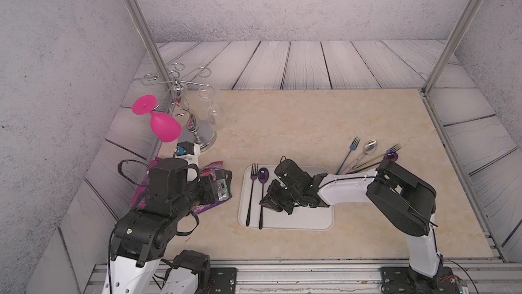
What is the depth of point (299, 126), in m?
1.11
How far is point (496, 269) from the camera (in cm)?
78.0
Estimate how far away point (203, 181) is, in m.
0.60
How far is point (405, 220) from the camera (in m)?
0.50
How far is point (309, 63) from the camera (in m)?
1.16
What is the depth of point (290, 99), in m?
1.21
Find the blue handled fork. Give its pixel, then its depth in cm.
(353, 145), 104.7 cm
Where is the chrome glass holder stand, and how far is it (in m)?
(195, 111), 0.995 m
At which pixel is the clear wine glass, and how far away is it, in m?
(217, 118), 0.959 m
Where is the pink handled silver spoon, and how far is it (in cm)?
(370, 147), 101.7 cm
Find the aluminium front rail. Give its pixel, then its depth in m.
(493, 287), 0.740 m
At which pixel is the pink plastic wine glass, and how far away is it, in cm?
(166, 127), 87.8 cm
